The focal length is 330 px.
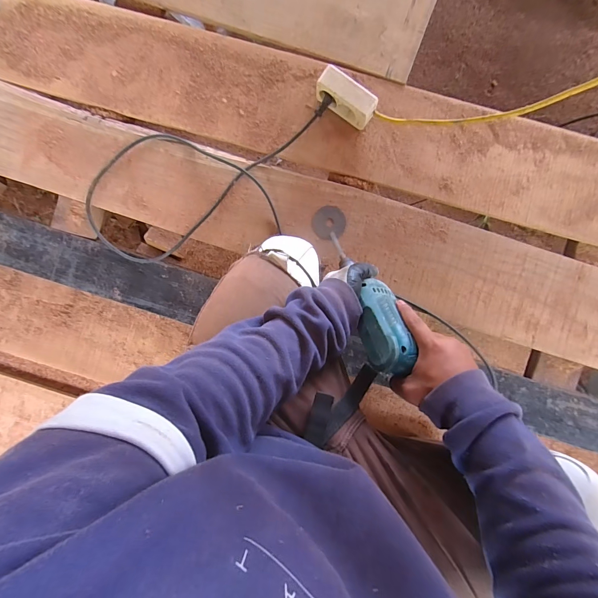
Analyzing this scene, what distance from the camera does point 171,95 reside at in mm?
635

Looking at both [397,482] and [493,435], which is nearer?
[493,435]

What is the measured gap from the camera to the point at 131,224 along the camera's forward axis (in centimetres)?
152.7

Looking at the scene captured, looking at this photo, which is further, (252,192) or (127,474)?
(252,192)

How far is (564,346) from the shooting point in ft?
2.078

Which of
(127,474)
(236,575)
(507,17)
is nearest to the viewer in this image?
(236,575)

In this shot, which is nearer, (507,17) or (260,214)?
(260,214)

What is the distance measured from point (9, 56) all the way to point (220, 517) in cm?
93.3

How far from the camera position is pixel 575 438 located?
25.39 inches

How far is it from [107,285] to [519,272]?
31.40 inches

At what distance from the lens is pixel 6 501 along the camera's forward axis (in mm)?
152

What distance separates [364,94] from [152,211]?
442 mm

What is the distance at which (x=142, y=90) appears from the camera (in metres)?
0.641

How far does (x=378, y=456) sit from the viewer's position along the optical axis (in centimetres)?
39.3

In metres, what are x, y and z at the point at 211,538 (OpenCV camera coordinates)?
(-0.044, 0.120, 0.164)

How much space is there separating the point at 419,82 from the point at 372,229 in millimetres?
1384

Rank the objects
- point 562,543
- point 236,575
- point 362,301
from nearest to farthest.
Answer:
point 236,575, point 562,543, point 362,301

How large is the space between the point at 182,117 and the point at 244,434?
23.65 inches

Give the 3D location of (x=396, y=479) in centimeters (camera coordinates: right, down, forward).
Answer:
(11.2, 20.9, 37.8)

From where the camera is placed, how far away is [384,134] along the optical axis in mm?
629

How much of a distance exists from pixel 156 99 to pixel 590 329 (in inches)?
37.49

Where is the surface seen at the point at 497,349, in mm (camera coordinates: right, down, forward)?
(925, 237, 1521)

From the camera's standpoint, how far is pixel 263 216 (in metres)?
0.620
